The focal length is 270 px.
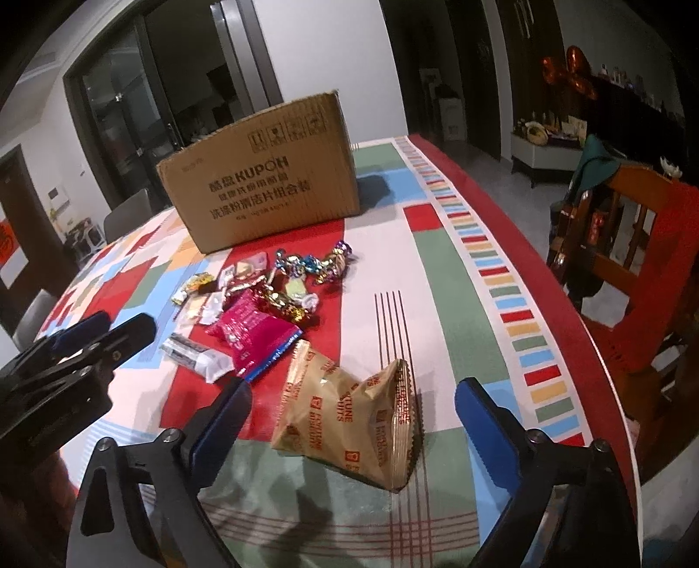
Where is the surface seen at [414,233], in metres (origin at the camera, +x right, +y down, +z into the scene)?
(0.062, -0.069, 0.262)

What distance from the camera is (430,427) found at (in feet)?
0.437

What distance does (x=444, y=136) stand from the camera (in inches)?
111.86

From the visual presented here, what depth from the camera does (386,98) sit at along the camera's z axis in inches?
42.32

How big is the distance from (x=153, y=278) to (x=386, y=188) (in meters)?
0.396

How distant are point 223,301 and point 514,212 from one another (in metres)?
1.843

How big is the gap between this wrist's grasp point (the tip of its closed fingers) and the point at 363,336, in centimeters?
6.0

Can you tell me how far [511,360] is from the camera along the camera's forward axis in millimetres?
147

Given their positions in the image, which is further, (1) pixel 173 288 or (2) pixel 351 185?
(1) pixel 173 288

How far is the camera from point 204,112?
106.99 inches

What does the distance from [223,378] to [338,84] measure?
1408 millimetres

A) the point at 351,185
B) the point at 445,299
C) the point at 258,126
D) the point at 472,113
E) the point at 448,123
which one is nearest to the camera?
the point at 445,299

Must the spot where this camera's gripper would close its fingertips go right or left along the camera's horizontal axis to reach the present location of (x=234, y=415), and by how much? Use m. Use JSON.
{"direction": "left", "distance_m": 0.047}

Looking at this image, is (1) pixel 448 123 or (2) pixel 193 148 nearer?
(2) pixel 193 148

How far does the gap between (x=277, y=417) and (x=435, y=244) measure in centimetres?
20.0

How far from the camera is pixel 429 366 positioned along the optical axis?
6.28 inches

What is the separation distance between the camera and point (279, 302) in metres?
0.207

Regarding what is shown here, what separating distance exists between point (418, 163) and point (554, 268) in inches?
11.29

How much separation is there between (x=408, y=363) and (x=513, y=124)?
2.565 meters

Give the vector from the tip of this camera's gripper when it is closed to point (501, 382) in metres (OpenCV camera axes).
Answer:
(0.087, 0.013, 0.010)

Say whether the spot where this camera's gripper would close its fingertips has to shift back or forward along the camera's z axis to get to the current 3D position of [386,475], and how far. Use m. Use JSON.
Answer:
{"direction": "back", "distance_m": 0.020}

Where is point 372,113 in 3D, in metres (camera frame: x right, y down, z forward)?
(0.098, -0.961, 1.140)

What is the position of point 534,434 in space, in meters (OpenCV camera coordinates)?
(0.058, 0.043, 0.065)

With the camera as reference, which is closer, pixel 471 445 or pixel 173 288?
pixel 471 445

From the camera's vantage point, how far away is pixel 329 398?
0.116m

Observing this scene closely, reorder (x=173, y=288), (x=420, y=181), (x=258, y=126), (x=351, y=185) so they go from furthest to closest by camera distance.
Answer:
1. (x=420, y=181)
2. (x=173, y=288)
3. (x=351, y=185)
4. (x=258, y=126)

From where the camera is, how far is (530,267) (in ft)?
0.637
